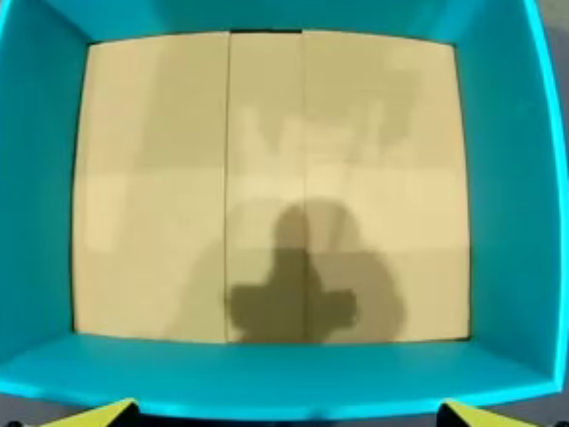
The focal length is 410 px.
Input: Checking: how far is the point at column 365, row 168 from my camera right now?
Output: About 0.342 m.
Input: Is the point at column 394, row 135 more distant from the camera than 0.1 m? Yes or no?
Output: Yes.
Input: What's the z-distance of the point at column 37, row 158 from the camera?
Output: About 0.288 m.
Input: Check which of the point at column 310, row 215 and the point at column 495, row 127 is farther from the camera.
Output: The point at column 310, row 215.
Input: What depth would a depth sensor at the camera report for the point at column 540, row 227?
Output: About 0.227 m.
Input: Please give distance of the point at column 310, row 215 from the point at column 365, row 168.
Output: About 0.061 m.
